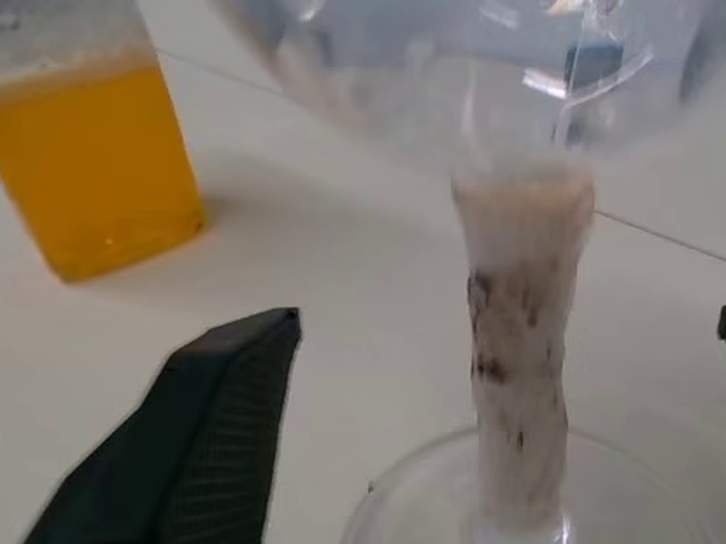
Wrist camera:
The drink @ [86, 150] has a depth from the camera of 213 mm.
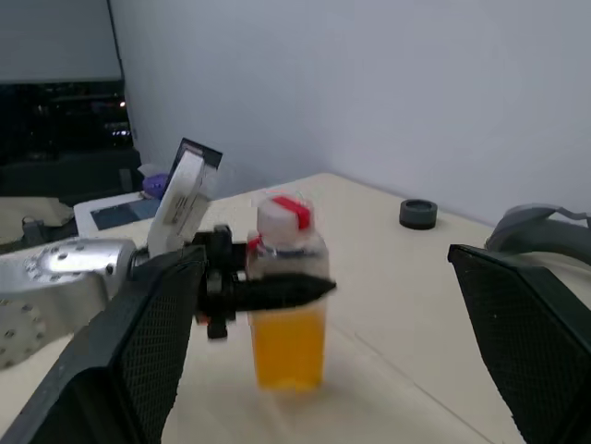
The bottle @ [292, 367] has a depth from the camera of 279 mm.
